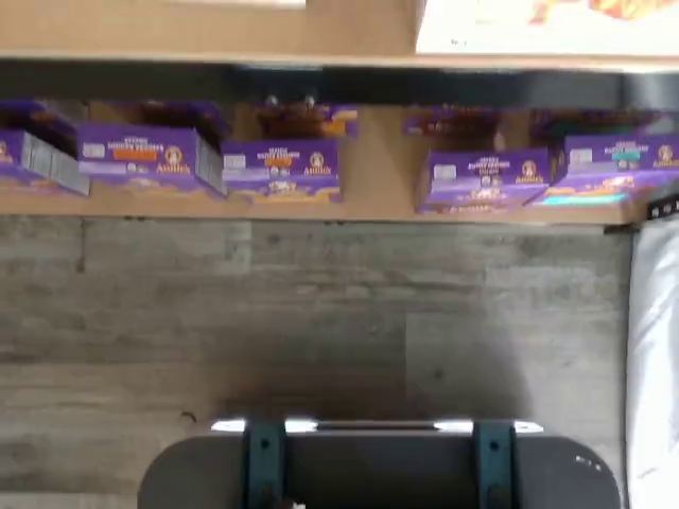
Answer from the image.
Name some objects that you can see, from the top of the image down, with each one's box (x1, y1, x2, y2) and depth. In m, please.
- wooden shelf: [0, 0, 679, 72]; 0.294 m
- white box: [416, 0, 679, 56]; 0.265 m
- purple snack box: [256, 102, 359, 139]; 0.874 m
- purple snack box: [403, 105, 501, 137]; 0.871 m
- wooden shelf: [0, 106, 643, 225]; 0.946 m
- purple snack box: [79, 123, 226, 197]; 0.751 m
- purple snack box: [0, 129, 90, 195]; 0.778 m
- purple snack box: [535, 135, 679, 206]; 0.761 m
- purple snack box: [222, 140, 342, 203]; 0.749 m
- purple snack box: [420, 148, 551, 213]; 0.743 m
- silver plastic bag: [627, 220, 679, 509]; 0.960 m

